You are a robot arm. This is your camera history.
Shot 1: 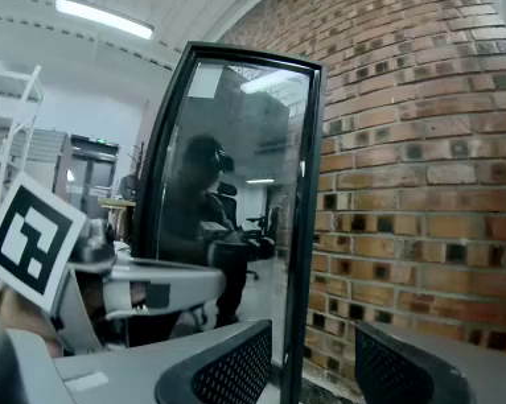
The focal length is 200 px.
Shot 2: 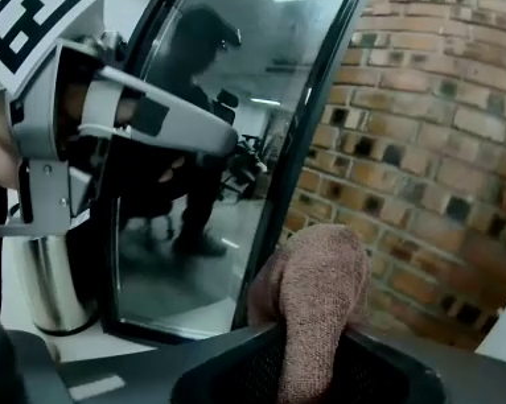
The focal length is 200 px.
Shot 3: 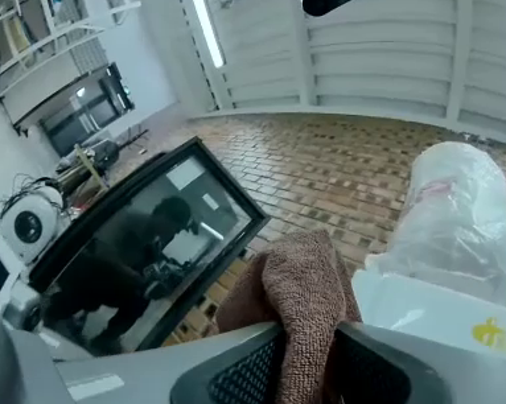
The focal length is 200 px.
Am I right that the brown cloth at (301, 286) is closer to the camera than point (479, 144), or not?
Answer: Yes.
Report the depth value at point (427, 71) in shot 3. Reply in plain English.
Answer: Around 118.0 centimeters.
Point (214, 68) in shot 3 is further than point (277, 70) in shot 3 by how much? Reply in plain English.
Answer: That's about 69.9 centimeters.
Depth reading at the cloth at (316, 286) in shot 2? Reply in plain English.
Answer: It's 9.0 centimeters away.
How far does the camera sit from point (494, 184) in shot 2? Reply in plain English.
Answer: 19.5 centimeters.
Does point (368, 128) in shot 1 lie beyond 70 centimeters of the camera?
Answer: No.
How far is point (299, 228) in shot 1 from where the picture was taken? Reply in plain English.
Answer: 41.0 centimeters.
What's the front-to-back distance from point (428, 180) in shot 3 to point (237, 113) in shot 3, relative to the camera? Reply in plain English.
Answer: By about 237.6 centimeters.
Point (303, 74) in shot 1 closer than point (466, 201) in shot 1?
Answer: No.
